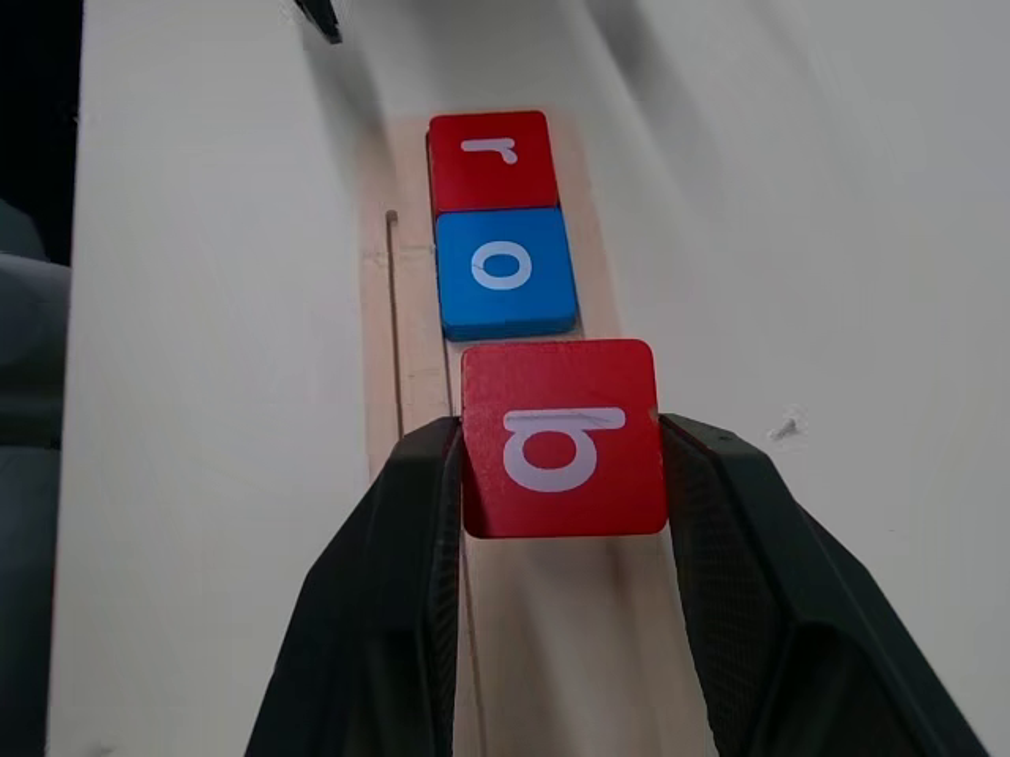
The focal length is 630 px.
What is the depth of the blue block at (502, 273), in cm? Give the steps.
Actual size ≈ 2.8 cm
Edges: (439, 278), (571, 269)
Size in pixels = √((571 - 439)² + (278 - 269)²) = 132 px
Depth = focal length · actual size / size in pixels = 630 · 2.8 / 132 = 13.4 cm
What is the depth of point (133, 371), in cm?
13.8
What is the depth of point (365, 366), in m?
0.134
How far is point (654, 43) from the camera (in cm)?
17.5
